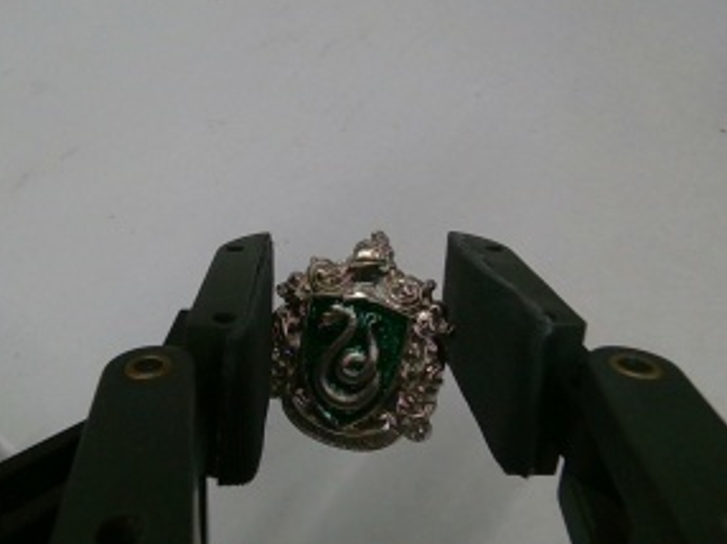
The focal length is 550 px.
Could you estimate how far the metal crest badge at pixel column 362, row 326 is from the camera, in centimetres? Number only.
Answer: 9.0
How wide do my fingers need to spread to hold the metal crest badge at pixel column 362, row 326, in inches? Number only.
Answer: 1.1
